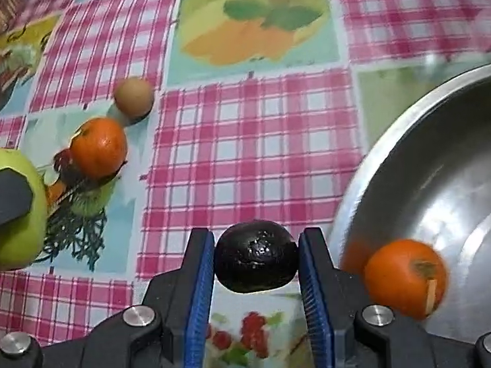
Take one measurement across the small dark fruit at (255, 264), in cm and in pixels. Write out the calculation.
True size ≈ 2.1 cm
Edge pixels: (249, 221), (260, 290)
Size in the image = sqrt((260 - 249)^2 + (290 - 221)^2) = 70 px
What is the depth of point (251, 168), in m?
0.219
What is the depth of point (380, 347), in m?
0.069
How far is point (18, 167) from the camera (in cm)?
13.6
